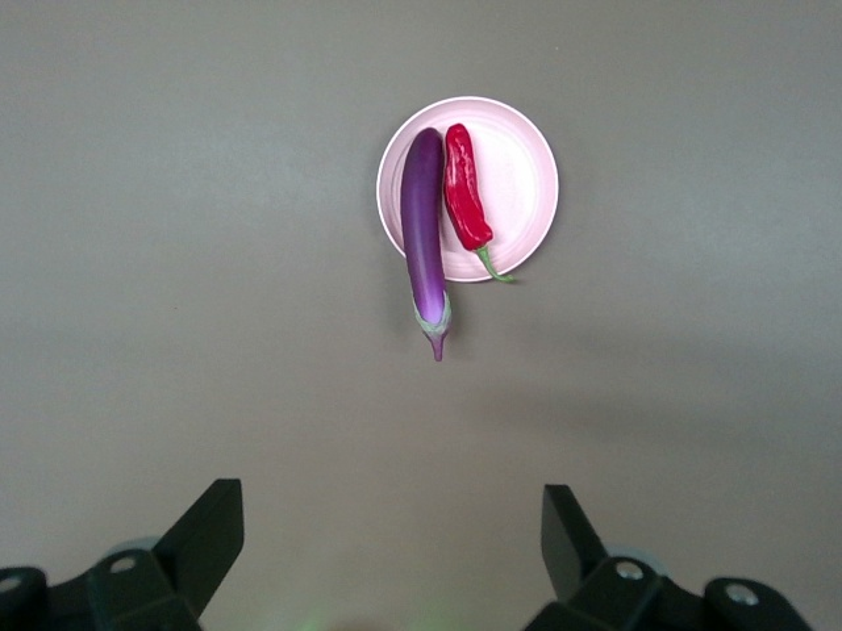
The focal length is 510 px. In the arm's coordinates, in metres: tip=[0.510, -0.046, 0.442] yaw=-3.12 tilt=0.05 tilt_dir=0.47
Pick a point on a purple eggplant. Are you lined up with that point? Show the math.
Purple eggplant: at (425, 158)
Spot straight below the gripper: (431, 341)
Offset right in the picture ≈ -0.003 m
Offset up in the picture ≈ 0.191 m
Picture right, in the arm's axes = (cos(yaw), sin(yaw)) = (cos(-3.12), sin(-3.12)) = (-1.000, -0.022)
Picture up, in the arm's axes = (-sin(yaw), cos(yaw)) = (0.022, -1.000)
Move = offset right * picture right + offset up * picture up = -0.003 * (-1.000, -0.022) + 0.191 * (0.022, -1.000) = (0.007, -0.191) m
New position = tip + move = (0.510, -0.046) + (0.007, -0.191) = (0.517, -0.237) m
Distance to move = sqrt(0.007^2 + (-0.191)^2) = 0.191 m
Lined up (within 0.02 m)? 0.191 >= 0.02, so no
